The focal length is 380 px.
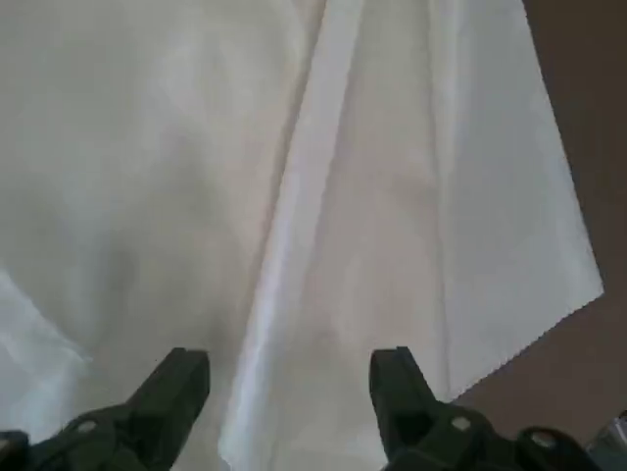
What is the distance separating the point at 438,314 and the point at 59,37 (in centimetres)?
26.5

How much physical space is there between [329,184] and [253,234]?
0.173ft

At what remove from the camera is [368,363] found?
25.0 cm

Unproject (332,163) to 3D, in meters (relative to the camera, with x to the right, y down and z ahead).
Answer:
(0.009, -0.044, 0.221)

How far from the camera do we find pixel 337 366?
0.243 metres

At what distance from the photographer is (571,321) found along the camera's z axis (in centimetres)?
30.7

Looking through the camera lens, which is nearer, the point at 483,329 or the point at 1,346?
the point at 1,346

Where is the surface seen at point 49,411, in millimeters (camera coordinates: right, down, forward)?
(-142, 92, 200)

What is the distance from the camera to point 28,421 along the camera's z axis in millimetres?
198

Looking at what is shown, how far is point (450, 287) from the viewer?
26.4cm

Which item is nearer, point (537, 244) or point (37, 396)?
point (37, 396)

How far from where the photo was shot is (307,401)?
9.48 inches

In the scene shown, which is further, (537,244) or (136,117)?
(537,244)

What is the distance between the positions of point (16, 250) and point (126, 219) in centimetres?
5.3

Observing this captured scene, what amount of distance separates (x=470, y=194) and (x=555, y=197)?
7.7 cm

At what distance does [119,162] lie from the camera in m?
0.192

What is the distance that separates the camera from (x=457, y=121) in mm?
245

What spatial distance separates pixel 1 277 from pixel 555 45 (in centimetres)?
36.1

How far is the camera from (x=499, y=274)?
0.908 ft

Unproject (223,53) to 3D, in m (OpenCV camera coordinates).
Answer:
(-0.049, -0.097, 0.198)

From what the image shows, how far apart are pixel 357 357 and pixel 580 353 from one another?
0.683 ft
